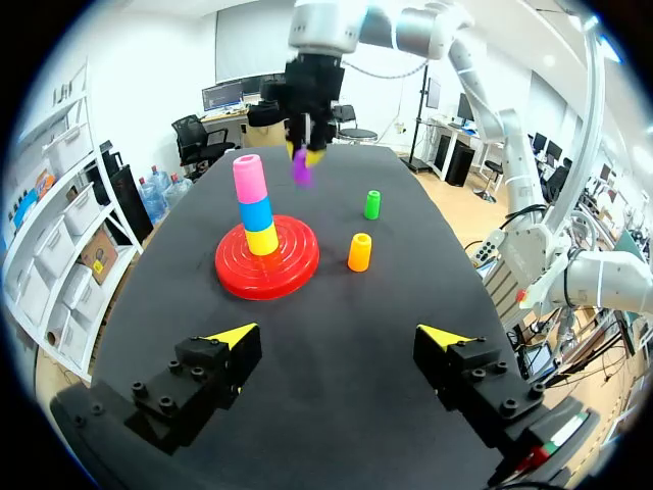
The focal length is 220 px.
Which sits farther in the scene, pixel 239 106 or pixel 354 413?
pixel 239 106

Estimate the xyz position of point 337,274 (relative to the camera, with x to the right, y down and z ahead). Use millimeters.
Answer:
(1, 37, 323)

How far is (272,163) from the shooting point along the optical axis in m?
0.627

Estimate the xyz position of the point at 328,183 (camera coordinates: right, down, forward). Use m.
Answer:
(-0.022, -0.170, 0.534)

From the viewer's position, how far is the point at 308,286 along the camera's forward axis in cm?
30.3

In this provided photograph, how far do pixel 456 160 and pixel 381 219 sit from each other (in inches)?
96.99

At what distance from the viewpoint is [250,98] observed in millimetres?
2236

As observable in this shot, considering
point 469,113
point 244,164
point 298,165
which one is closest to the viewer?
point 244,164

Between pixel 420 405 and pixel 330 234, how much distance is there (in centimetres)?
31.0

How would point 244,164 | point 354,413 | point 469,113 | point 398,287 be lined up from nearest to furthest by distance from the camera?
point 354,413 → point 244,164 → point 398,287 → point 469,113

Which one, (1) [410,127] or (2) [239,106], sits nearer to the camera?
(2) [239,106]

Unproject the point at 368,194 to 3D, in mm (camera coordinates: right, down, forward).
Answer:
(63, -107, 406)

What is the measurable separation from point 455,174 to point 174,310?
2.870 metres

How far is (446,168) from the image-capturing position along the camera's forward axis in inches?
91.54

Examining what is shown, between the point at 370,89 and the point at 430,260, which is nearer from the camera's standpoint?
the point at 430,260

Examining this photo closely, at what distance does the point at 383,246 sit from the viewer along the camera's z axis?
1.223ft

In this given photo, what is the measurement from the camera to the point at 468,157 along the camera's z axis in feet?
7.023

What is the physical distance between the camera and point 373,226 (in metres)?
0.413

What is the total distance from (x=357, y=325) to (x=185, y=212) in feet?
1.549

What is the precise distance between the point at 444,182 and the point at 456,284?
2.597 metres

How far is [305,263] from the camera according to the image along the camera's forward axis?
306 mm

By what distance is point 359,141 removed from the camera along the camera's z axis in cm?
190.0

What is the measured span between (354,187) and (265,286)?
13.98 inches
